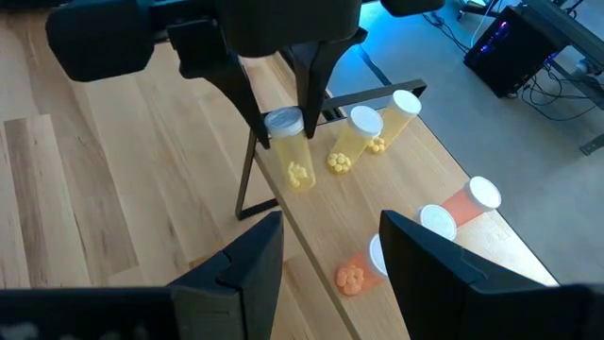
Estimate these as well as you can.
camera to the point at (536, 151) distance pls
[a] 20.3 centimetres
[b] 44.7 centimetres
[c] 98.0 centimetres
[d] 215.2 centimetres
d
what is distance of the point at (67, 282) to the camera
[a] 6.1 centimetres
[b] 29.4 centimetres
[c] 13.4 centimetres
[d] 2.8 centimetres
b
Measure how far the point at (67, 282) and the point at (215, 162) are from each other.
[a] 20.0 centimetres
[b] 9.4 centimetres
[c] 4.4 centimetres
a
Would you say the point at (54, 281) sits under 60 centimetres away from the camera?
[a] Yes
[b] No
a
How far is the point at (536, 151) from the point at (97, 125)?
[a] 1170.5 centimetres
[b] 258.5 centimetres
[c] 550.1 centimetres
b
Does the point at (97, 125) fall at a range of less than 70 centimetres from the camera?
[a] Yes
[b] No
a
